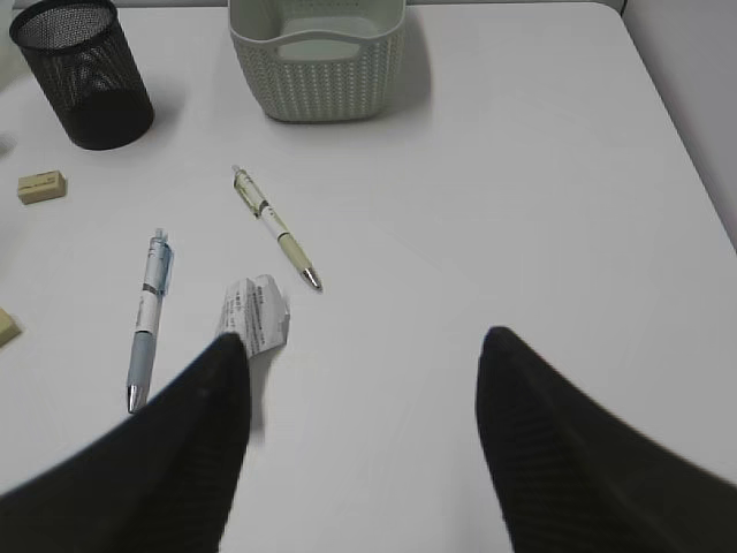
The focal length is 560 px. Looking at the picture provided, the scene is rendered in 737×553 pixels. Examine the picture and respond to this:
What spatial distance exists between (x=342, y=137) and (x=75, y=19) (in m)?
0.240

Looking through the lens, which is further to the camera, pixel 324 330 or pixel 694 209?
pixel 694 209

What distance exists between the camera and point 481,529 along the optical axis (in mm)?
307

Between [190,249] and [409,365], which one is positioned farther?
[190,249]

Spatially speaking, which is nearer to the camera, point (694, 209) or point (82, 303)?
point (82, 303)

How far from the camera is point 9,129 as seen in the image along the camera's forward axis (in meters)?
0.519

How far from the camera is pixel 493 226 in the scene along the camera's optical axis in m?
0.437

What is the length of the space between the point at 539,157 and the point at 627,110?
107mm

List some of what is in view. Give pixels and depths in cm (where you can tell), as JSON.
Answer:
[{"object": "black mesh pen holder", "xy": [84, 72]}, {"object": "green basket", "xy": [317, 69], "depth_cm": 45.4}]

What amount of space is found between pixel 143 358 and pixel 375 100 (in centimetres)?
28.5

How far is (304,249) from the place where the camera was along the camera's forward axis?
1.401 feet

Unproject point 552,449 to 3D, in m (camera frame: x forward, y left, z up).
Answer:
(0.081, -0.026, -0.028)

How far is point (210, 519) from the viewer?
0.095m

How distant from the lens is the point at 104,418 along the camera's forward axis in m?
0.350

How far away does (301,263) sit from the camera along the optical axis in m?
0.410

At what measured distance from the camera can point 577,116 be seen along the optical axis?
1.679 ft

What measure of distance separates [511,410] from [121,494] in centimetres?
6.2

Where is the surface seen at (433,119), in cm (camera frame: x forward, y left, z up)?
(51.5, -5.7, 12.4)
